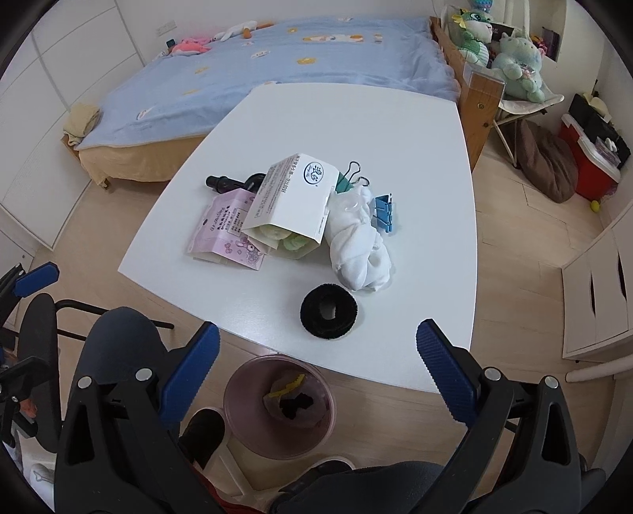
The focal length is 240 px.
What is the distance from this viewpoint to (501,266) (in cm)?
63.1

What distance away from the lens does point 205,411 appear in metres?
0.507

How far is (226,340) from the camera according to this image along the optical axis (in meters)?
0.654

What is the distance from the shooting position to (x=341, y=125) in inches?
10.40

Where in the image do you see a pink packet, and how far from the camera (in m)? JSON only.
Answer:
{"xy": [228, 229], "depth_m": 0.184}

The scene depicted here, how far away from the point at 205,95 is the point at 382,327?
0.691 m

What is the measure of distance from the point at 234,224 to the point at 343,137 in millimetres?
159

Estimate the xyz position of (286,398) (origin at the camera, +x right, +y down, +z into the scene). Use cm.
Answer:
(-7.5, 35.6, 53.3)

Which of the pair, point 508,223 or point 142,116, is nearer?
point 142,116

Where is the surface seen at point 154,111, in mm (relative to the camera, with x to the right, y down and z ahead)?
(-530, -476, 559)

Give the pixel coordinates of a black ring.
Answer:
[328, 311]

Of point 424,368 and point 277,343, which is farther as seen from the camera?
point 277,343

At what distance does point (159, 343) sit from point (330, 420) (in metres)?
0.299

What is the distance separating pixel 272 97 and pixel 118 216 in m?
1.213

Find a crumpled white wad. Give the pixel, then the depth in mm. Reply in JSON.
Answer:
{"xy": [360, 241], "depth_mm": 149}

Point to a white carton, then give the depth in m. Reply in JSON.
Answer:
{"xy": [293, 202], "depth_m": 0.154}

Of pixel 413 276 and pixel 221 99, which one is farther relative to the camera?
pixel 221 99

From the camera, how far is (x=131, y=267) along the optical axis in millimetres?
211

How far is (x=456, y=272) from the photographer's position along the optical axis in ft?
0.546

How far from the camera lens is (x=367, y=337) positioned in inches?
6.15

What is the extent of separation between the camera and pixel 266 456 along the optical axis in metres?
0.325

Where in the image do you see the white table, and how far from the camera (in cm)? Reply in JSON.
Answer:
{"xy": [415, 131], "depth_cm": 24.8}
